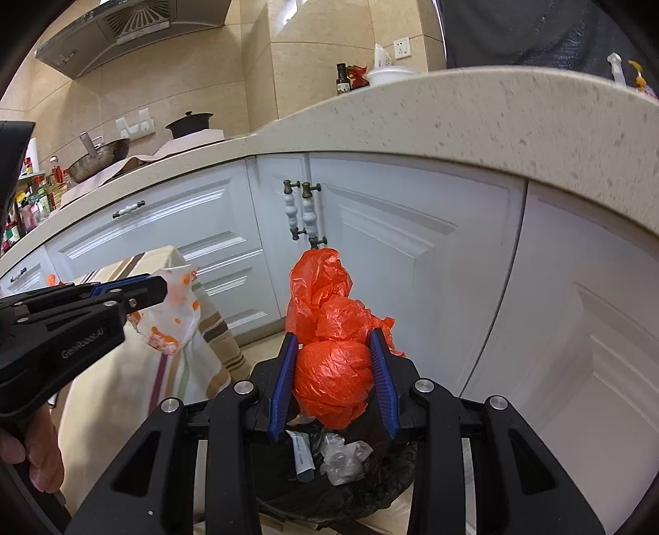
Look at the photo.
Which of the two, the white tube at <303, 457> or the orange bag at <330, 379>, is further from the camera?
The white tube
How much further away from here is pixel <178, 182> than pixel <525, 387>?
Approx. 44.8 cm
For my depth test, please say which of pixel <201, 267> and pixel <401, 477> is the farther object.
Pixel <201, 267>
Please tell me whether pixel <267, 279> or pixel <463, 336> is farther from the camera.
Pixel <267, 279>
